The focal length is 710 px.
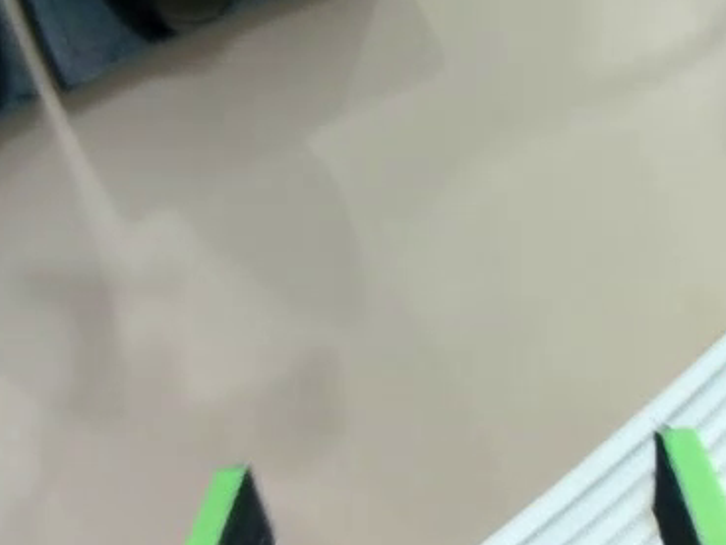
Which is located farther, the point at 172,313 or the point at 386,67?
the point at 386,67

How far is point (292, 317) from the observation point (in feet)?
1.301

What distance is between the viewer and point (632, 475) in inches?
24.15

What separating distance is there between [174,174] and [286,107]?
0.075 m

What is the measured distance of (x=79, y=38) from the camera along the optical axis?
12.16 inches

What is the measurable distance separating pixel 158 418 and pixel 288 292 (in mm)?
100

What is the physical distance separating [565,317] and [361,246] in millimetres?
143

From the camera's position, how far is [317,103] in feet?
1.338

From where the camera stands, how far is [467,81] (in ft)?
1.433

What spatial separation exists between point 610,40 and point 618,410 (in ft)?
0.859

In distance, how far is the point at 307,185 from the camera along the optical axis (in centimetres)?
40.3

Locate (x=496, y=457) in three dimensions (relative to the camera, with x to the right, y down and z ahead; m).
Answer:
(0.081, 0.115, 0.425)

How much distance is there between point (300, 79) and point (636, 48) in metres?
0.252

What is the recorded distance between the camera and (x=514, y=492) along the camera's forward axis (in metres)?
0.428

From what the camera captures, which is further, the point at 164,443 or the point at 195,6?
the point at 164,443

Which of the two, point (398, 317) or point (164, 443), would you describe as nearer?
point (164, 443)

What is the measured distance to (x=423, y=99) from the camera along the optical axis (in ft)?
1.402

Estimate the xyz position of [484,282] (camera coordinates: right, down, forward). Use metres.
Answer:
(0.074, 0.006, 0.431)

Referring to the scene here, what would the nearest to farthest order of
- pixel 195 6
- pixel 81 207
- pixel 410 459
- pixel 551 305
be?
pixel 195 6
pixel 81 207
pixel 410 459
pixel 551 305

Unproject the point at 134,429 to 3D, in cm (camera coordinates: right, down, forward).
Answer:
(-12.4, 8.4, 36.7)

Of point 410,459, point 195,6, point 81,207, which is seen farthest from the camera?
point 410,459

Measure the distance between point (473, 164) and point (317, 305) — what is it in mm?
131

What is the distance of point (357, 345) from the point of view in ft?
1.332
